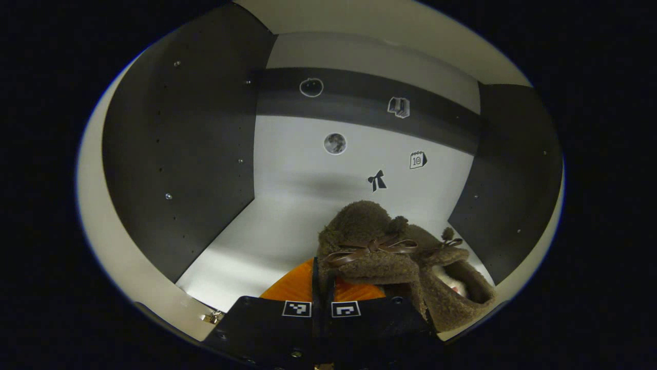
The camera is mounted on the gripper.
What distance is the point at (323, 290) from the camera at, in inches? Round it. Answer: Approximately 3in.
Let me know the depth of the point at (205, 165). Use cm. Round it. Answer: That's 15cm.
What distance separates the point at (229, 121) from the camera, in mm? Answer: That's 179mm.
